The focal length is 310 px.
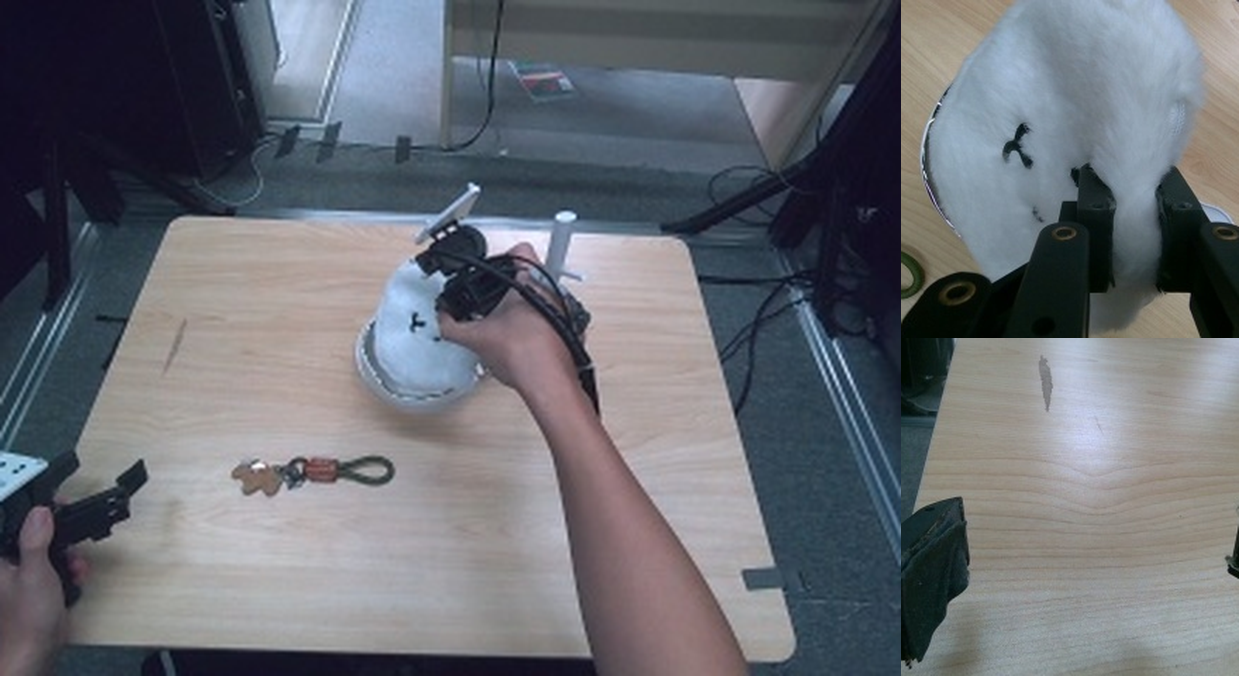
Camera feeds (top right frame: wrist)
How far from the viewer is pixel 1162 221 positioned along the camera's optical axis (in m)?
0.081

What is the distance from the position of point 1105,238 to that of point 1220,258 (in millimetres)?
29

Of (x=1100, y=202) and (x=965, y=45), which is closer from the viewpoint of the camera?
(x=1100, y=202)

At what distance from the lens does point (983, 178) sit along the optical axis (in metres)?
0.136

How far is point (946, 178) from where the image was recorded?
0.147m

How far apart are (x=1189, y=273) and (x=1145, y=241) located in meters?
0.014

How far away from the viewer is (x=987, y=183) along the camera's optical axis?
136mm

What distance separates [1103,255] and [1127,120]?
3.8 centimetres

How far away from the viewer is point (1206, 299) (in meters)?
0.068

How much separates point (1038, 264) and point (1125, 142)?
0.043m

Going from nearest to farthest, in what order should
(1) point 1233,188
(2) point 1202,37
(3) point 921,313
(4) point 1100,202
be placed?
(3) point 921,313 < (4) point 1100,202 < (1) point 1233,188 < (2) point 1202,37

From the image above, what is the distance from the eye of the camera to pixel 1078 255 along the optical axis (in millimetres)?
65

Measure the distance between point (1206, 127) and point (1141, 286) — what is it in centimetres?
24.5

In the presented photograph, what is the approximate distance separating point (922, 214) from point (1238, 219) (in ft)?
0.907

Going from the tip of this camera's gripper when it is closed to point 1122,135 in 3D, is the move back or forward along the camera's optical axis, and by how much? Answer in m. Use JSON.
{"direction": "back", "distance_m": 0.023}

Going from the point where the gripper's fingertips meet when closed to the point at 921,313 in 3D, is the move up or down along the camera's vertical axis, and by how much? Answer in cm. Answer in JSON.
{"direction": "down", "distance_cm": 1.8}

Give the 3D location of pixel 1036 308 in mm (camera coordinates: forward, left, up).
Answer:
(51, 5, -23)

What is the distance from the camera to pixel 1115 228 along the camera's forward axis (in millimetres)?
83

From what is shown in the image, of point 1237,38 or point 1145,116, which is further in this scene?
point 1237,38

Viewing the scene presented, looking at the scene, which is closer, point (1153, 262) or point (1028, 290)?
point (1028, 290)

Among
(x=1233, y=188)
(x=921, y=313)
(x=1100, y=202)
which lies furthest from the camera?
(x=1233, y=188)

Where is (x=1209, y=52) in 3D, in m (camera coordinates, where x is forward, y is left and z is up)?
(0.304, -0.146, 0.121)

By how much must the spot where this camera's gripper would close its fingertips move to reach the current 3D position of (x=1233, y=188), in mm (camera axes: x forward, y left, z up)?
(168, -137, -12)

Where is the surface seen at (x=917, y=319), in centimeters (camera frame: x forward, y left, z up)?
(5.4, 2.5, -2.5)

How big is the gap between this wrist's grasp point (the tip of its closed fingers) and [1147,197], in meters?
0.025

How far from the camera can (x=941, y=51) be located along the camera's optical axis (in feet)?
0.931

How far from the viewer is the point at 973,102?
5.20 inches
